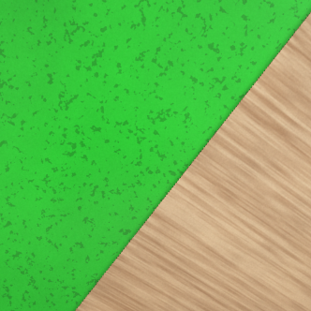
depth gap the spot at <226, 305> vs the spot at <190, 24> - 3.7 cm
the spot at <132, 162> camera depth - 16.0 cm
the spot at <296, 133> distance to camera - 16.5 cm
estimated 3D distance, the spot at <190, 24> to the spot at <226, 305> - 12.5 cm
